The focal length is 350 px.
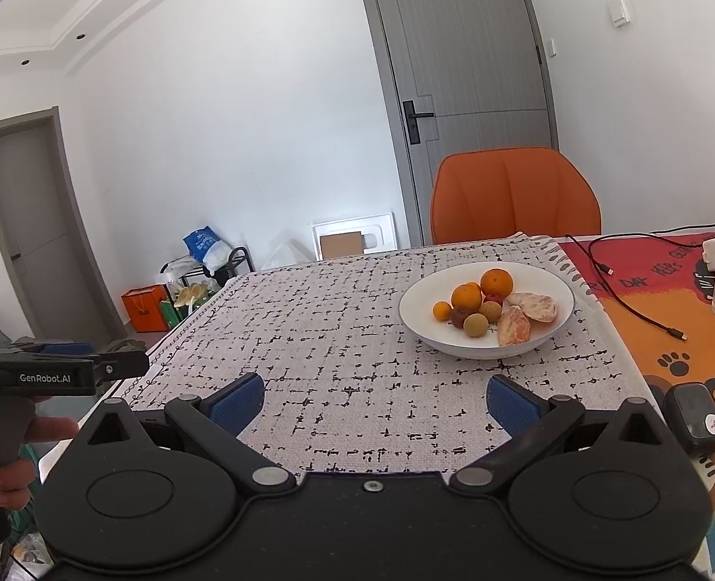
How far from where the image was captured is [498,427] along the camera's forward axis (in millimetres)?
259

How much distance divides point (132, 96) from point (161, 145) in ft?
1.639

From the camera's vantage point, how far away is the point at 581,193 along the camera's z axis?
0.759 metres

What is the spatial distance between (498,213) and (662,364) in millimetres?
681

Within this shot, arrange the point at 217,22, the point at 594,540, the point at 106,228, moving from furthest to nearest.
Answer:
the point at 106,228
the point at 217,22
the point at 594,540

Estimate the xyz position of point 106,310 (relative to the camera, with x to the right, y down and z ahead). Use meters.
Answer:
(-2.076, 0.156, 2.327)

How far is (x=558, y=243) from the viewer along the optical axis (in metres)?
0.571

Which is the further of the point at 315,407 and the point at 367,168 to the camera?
the point at 367,168

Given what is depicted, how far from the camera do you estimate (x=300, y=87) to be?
166.3cm

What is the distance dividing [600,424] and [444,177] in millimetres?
866

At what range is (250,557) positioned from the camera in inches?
1.46

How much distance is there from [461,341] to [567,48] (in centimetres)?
155.5

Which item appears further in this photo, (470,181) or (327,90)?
(327,90)

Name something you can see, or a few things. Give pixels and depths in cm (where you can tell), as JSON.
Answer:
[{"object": "black cable", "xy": [674, 332]}, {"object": "small round fruits", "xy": [476, 324], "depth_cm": 36.9}, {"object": "white bowl", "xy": [562, 295], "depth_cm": 35.7}, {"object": "table", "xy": [364, 358], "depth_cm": 39.4}]

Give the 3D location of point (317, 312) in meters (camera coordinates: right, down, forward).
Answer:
(-0.059, 0.033, 0.510)

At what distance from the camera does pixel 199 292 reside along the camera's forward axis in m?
2.101

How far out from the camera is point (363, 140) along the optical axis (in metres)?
1.741

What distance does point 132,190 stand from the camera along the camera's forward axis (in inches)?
82.65
